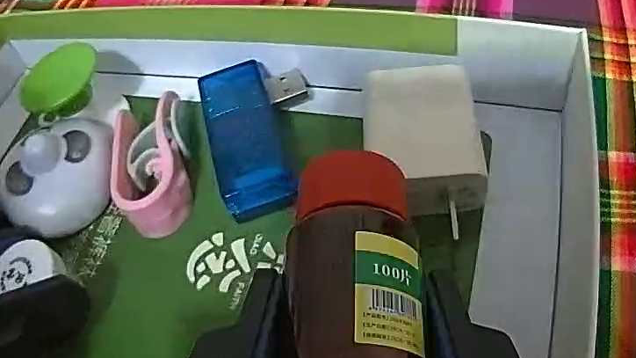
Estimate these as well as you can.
### If the red cap at <353, 186> were mistakenly moved to exactly where the pink clip is, would it shift to the right or left?
Left.

### With zero at the image's left edge, would a horizontal ruler reading at the pink clip exceed one at the white charger?
No.

### Sweeping your gaze up the frame from its lower edge, which would you notice first, the white charger or the red cap at <353, 186>?
The red cap.

### If the small white bottle at <21, 269> and the white charger swapped places, on which side of the small white bottle at <21, 269> would the white charger then be in the image, left or right?
Left.

### Tapping the red cap at <353, 186> on its right side as the camera sees it: will that move the red cap at <353, 186> away from the small white bottle at <21, 269>?
No.

